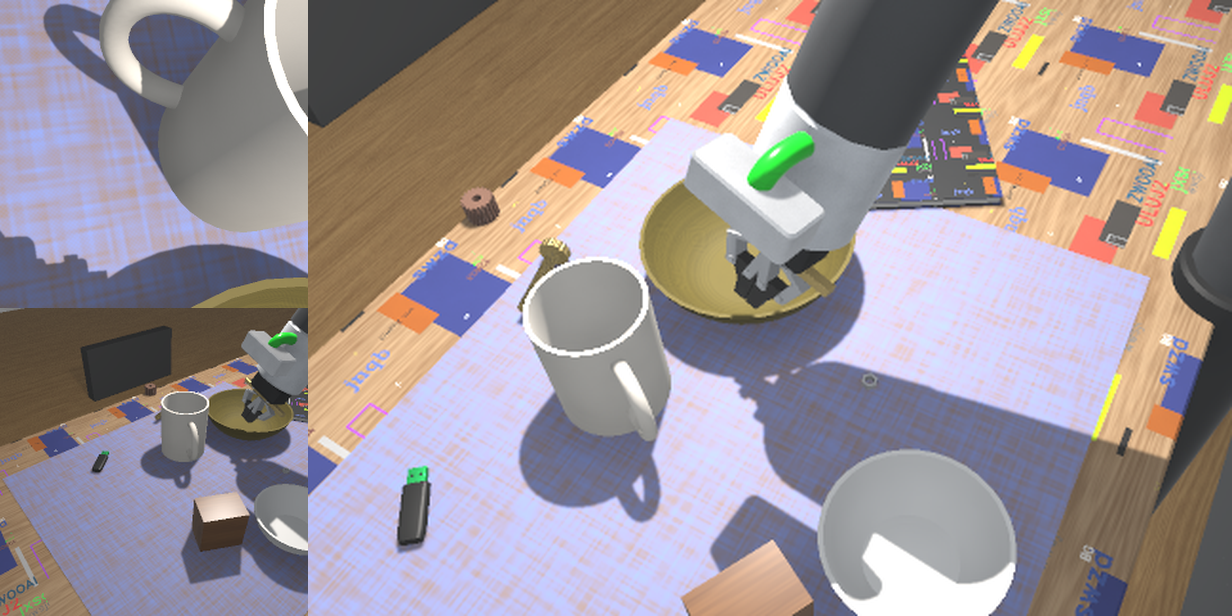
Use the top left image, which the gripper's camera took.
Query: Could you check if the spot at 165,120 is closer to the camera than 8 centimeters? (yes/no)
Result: no
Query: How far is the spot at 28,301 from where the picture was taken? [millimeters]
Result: 162 millimeters
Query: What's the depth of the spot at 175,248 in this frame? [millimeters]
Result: 183 millimeters
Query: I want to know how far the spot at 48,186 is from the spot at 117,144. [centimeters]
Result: 3.4 centimeters
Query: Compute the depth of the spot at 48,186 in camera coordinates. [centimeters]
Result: 17.6 centimeters
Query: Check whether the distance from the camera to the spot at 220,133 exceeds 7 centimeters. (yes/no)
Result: yes
